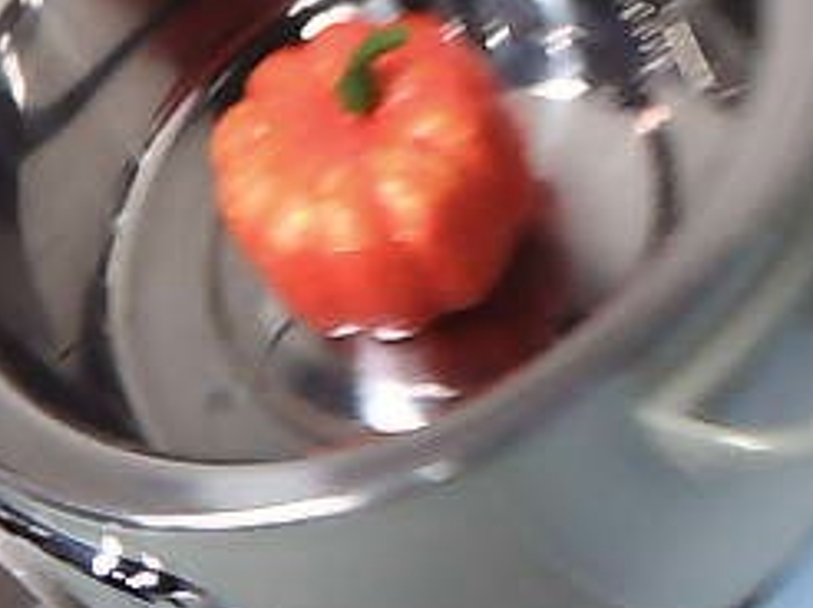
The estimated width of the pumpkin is 7.4 cm.
